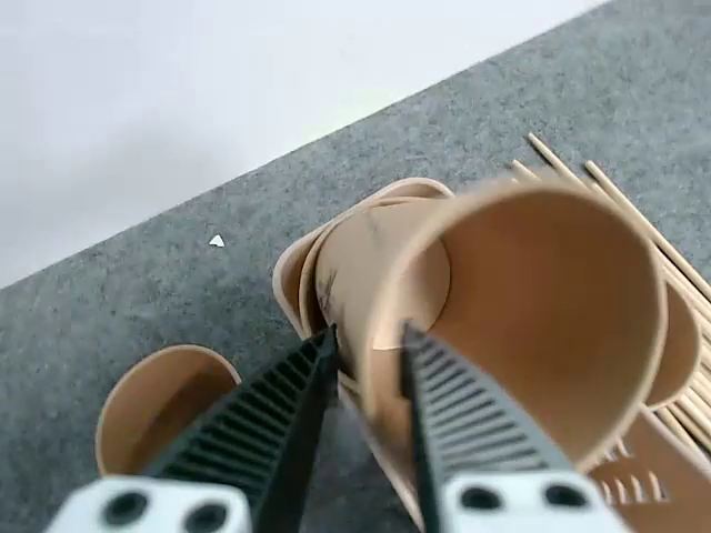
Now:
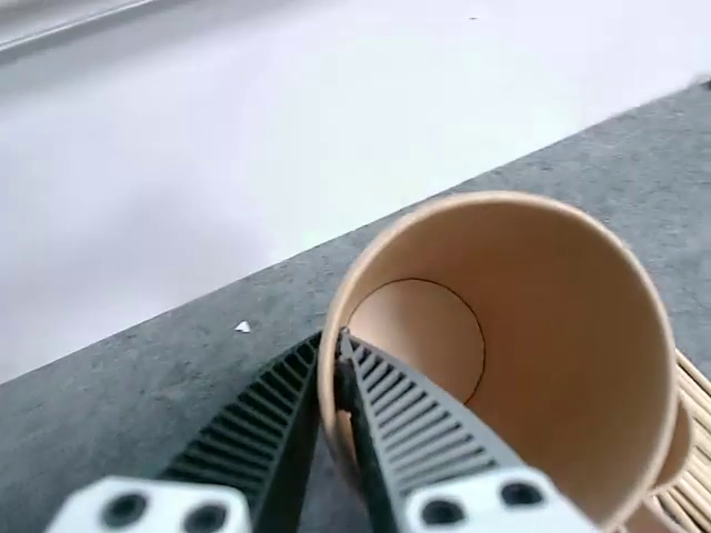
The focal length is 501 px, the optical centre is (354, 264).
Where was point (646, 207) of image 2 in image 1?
[655, 98]
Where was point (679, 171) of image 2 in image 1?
[693, 58]
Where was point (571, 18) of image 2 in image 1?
out of view
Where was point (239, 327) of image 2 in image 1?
[213, 241]
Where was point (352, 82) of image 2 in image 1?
out of view
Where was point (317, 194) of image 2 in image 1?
[290, 90]
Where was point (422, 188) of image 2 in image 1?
[410, 81]
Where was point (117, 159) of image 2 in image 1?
[47, 48]
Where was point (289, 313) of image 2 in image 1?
[266, 225]
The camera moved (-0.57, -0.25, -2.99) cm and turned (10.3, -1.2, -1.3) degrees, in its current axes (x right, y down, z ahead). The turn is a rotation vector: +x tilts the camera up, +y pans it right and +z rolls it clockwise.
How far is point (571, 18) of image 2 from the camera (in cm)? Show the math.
Match in image 1: out of view, so can't triangulate
Depth ≈ 37.7 cm
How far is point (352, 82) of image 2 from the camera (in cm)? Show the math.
Match in image 1: out of view, so can't triangulate
Depth ≈ 33.9 cm
